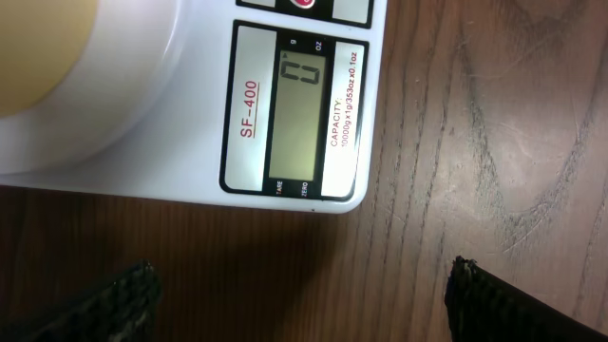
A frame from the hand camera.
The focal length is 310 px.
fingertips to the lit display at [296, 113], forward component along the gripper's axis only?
The lit display at [296, 113]: 2.1 inches.
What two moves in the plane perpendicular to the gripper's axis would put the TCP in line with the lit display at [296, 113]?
It's 0.1 inches left and 1.5 inches up.
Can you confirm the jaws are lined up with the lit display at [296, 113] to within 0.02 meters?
No
